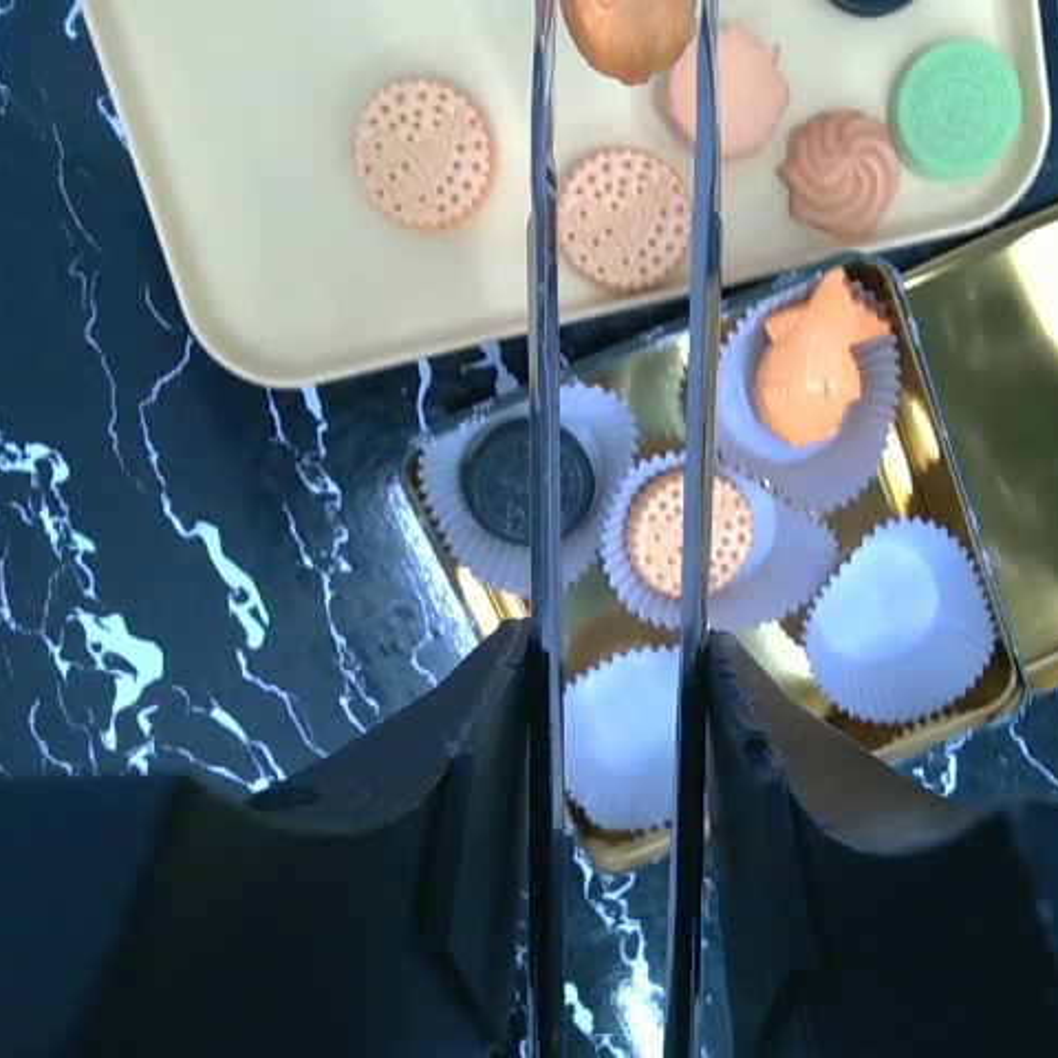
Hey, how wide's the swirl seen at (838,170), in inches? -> ~1.5 inches
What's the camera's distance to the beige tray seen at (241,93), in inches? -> ~11.3 inches
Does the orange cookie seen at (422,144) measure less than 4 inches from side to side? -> yes
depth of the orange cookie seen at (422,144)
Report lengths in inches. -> ~11.3 inches
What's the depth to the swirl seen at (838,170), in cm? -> ~29.3 centimetres
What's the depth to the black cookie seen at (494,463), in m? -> ~0.305 metres
